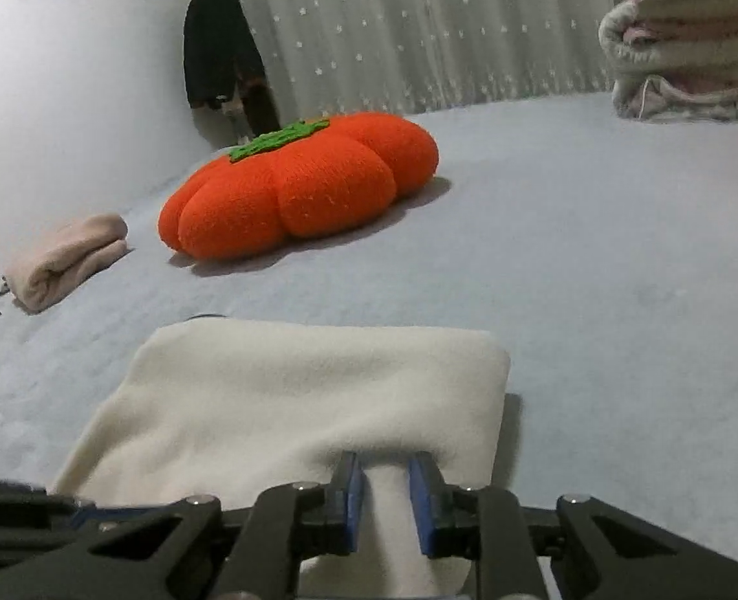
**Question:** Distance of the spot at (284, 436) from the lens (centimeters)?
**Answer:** The camera is 16.8 centimeters from the spot at (284, 436).

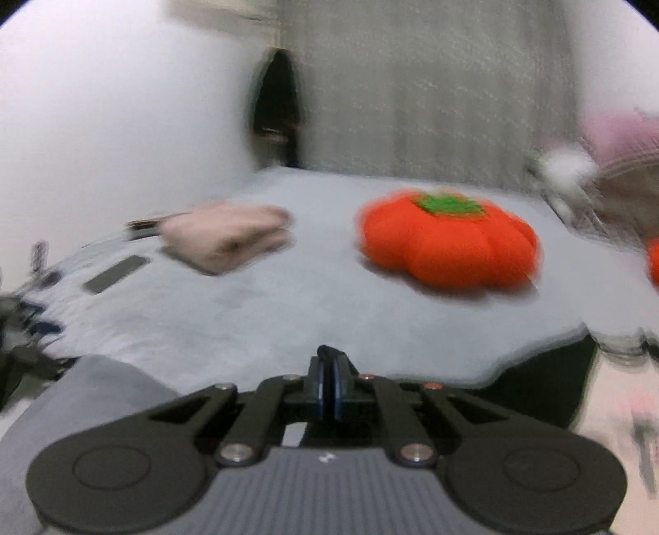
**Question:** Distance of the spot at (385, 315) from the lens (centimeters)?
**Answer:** The camera is 42.5 centimeters from the spot at (385, 315).

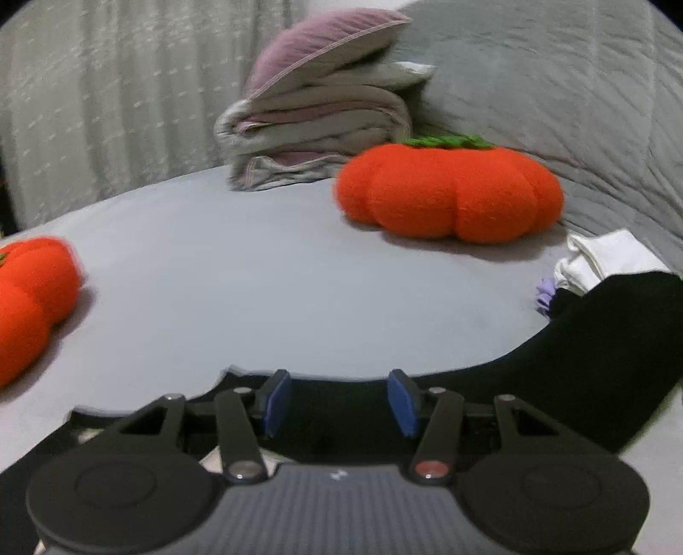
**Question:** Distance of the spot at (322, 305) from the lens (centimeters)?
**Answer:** The camera is 33.0 centimeters from the spot at (322, 305).

